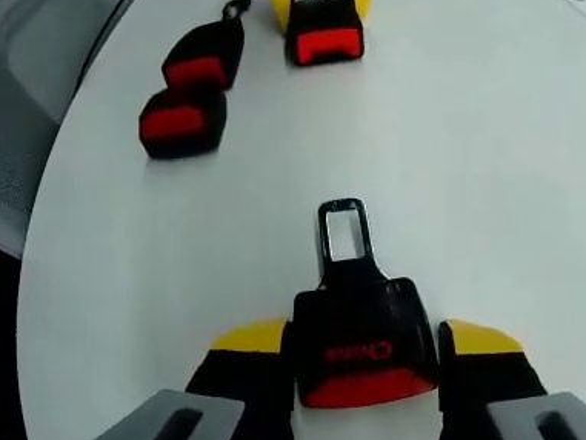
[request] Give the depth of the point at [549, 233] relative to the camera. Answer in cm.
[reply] ~12.6 cm
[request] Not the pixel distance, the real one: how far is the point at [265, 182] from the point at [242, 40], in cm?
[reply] ~13.7 cm
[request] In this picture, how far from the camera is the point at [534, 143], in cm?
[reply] ~14.9 cm
